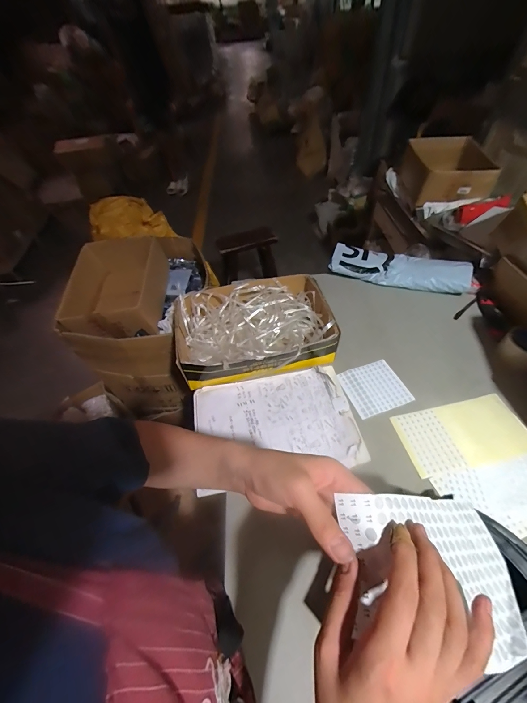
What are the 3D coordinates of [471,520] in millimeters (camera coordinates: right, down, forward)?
(237, 192, 330)

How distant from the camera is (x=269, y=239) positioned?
158.4cm

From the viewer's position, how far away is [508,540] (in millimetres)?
396

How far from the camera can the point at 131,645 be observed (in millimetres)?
186

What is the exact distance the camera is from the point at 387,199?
128.1 cm

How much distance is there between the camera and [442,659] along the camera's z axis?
195 millimetres

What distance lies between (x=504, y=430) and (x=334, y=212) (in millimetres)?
2211

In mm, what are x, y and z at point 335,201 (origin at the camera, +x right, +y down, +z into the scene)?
(608, -1270, 2451)

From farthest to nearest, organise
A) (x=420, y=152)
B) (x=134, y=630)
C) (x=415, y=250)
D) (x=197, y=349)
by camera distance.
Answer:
(x=420, y=152), (x=415, y=250), (x=197, y=349), (x=134, y=630)

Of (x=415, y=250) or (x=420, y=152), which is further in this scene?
(x=420, y=152)

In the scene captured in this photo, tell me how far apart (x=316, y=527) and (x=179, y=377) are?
2.358ft

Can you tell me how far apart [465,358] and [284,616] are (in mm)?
631

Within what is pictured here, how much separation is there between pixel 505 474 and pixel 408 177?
1167 millimetres

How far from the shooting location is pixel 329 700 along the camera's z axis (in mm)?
198

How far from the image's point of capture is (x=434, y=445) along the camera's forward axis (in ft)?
1.834

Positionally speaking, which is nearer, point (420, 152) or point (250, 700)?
point (250, 700)

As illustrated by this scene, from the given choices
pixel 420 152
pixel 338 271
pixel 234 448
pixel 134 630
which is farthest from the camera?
pixel 420 152

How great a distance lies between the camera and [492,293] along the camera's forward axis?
2.530 feet

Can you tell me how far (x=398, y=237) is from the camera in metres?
1.237

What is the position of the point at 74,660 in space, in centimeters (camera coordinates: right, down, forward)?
(-10.5, 17.1, 16.0)

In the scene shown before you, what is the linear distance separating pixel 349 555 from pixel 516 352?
0.668 metres

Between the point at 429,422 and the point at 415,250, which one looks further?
the point at 415,250

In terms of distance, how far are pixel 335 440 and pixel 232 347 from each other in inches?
11.33
